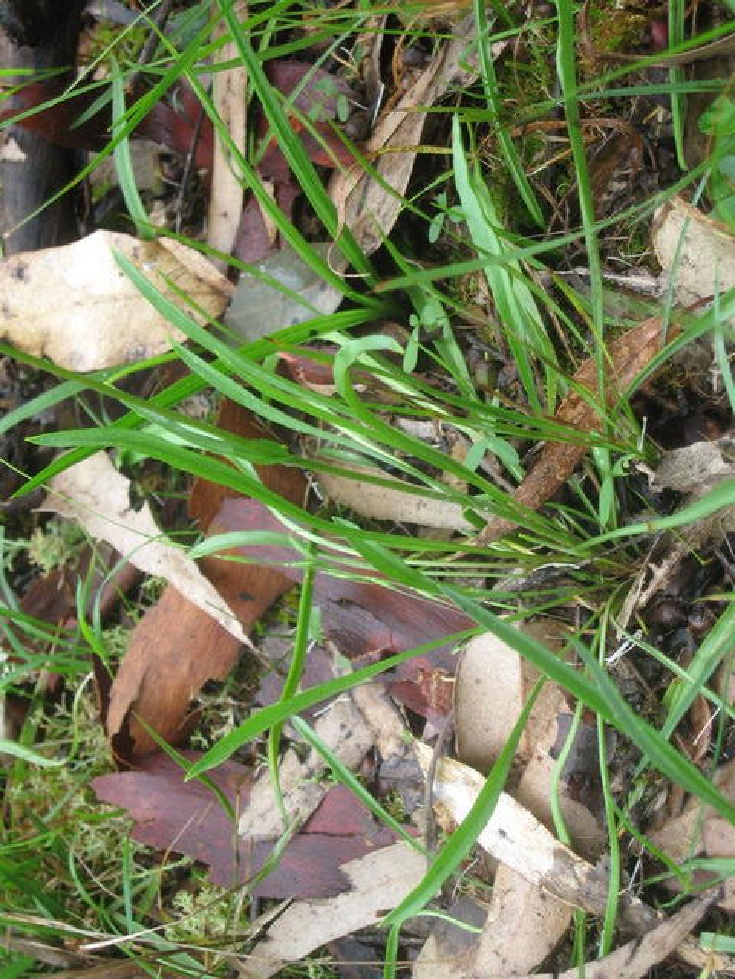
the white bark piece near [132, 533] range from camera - 0.445 m.
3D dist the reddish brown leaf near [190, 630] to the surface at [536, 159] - 0.170 m.
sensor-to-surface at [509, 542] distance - 0.373 m.
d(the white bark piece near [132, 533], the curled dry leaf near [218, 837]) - 0.095 m.
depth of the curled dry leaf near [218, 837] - 0.425 m.
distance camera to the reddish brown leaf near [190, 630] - 0.434 m.
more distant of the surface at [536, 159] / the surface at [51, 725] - The surface at [51, 725].
